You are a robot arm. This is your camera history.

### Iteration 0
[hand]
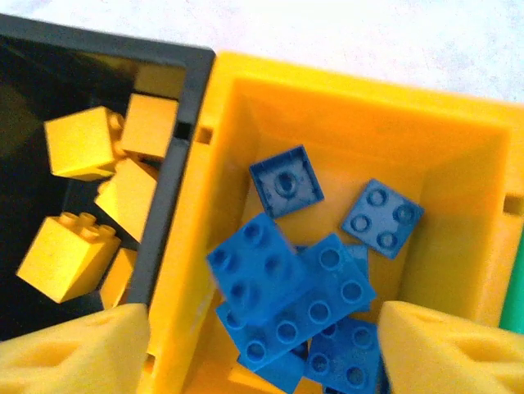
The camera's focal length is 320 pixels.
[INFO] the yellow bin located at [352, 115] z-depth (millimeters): 132

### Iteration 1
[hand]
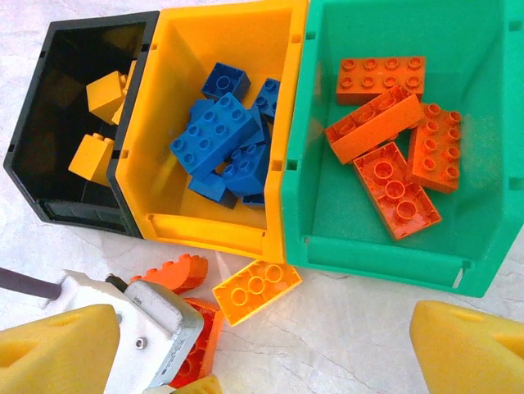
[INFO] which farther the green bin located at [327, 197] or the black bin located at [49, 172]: black bin
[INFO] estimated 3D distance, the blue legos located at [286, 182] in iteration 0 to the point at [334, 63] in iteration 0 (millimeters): 85

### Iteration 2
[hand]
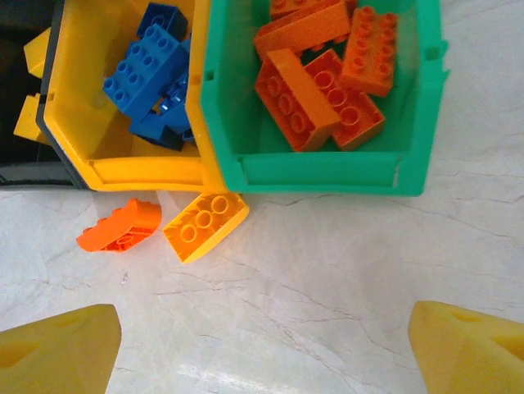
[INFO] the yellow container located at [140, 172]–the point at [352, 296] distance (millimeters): 171
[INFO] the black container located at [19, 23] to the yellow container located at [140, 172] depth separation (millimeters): 74
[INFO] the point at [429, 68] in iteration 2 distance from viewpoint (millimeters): 143

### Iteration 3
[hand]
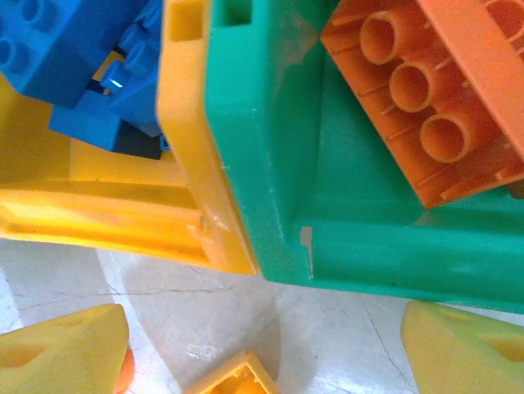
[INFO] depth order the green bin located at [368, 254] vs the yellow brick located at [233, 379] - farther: yellow brick
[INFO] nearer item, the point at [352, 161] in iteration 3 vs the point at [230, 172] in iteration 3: point at [230, 172] in iteration 3

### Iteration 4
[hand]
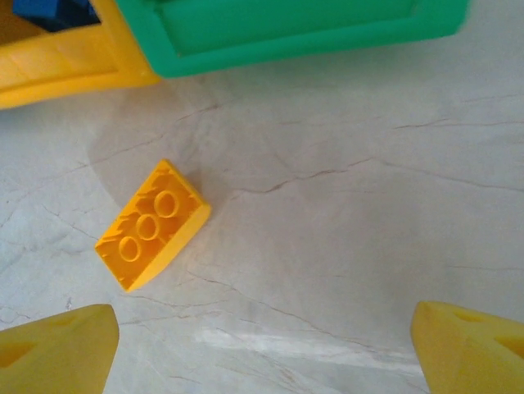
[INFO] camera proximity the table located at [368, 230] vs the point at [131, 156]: table located at [368, 230]
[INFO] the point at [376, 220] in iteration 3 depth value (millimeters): 81
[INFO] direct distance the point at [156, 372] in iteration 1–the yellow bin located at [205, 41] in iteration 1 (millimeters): 242
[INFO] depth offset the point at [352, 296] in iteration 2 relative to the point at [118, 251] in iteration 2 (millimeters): -67
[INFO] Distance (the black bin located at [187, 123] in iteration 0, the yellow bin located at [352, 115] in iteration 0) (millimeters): 67
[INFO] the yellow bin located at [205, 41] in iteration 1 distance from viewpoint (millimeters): 267
